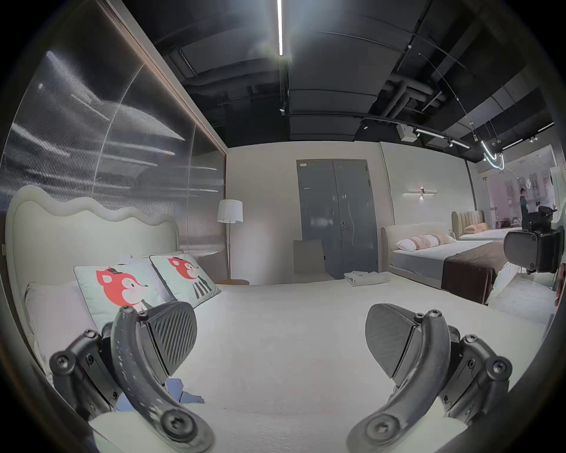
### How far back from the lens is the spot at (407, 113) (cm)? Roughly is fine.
283 cm

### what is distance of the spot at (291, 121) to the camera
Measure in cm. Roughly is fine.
250 cm

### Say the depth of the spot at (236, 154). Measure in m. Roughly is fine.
3.09 m

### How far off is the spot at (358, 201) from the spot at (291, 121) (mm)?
1902 mm

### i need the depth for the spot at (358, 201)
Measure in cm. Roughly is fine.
296 cm

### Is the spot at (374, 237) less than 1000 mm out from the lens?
No

